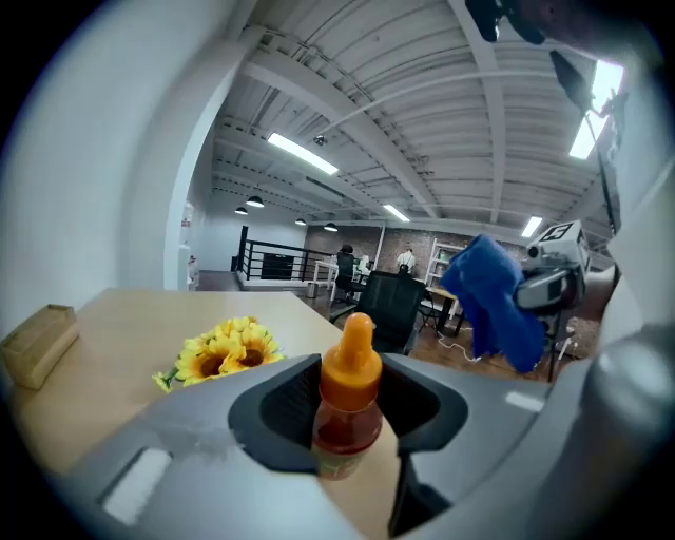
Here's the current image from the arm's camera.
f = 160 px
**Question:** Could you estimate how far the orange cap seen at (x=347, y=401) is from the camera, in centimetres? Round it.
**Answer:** About 8 centimetres

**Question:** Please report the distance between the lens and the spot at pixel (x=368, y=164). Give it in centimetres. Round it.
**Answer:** About 271 centimetres

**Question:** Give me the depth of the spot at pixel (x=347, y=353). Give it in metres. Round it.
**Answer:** About 0.08 metres

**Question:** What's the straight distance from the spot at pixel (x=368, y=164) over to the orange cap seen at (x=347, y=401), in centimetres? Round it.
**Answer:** About 344 centimetres

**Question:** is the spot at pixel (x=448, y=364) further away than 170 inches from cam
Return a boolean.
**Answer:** False

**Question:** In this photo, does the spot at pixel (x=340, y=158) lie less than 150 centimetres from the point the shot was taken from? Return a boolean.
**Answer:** False

